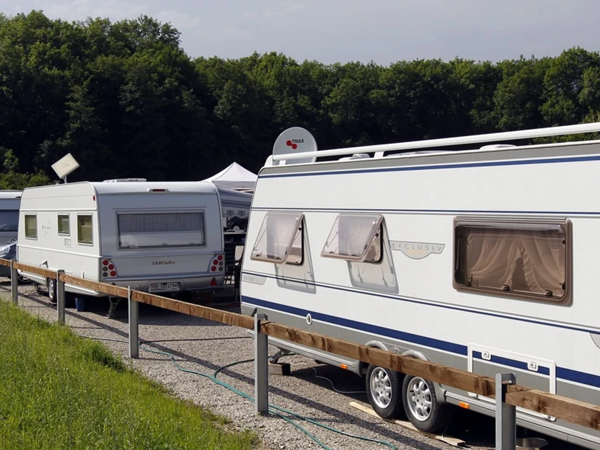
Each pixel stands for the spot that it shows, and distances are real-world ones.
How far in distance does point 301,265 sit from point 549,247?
343 cm

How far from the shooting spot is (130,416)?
5841mm

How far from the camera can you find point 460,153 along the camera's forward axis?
686 centimetres

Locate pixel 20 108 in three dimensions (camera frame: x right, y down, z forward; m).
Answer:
(-22.21, -9.28, 63.62)

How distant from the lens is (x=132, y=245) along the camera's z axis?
1421 cm

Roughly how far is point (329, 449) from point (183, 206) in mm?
8704

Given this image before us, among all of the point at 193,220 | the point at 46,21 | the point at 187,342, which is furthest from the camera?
the point at 46,21

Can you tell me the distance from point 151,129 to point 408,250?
60.5 metres

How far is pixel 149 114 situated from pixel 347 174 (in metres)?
59.8

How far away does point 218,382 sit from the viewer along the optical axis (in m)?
8.95

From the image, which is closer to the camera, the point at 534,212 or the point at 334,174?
the point at 534,212

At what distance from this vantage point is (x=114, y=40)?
255ft

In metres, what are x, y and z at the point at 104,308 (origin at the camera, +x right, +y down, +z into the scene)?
(-3.82, 1.63, 15.76)

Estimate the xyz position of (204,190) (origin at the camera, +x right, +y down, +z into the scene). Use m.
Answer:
(-1.76, -0.63, 14.95)

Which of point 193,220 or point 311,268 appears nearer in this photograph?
point 311,268

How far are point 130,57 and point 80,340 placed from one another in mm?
65787

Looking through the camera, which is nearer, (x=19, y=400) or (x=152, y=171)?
(x=19, y=400)

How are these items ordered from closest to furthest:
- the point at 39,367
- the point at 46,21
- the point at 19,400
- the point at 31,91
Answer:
the point at 19,400, the point at 39,367, the point at 31,91, the point at 46,21

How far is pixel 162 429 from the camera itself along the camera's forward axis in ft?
19.1

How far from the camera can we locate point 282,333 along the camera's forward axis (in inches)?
288

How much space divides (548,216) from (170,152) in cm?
6428

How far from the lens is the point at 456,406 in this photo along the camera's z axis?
6.95 metres

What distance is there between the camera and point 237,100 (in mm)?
74774
